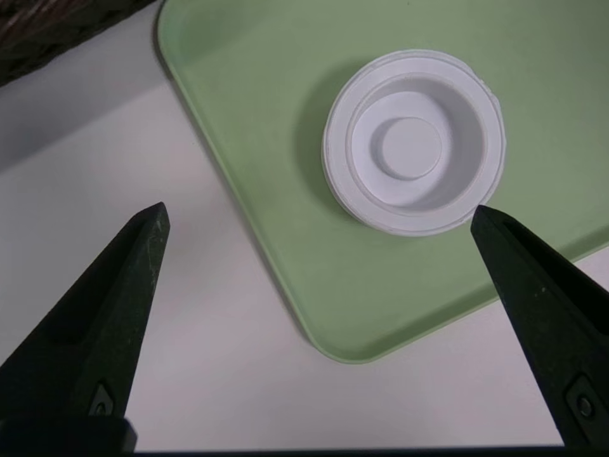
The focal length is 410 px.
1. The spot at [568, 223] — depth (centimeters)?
Its depth is about 27.9 cm.
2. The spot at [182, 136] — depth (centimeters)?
Its depth is about 27.1 cm.
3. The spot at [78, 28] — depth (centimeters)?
Its depth is about 23.7 cm.
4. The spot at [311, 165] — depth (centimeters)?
Its depth is about 27.2 cm.
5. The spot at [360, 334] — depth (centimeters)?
Its depth is about 28.0 cm.
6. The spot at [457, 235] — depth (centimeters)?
Its depth is about 27.7 cm.
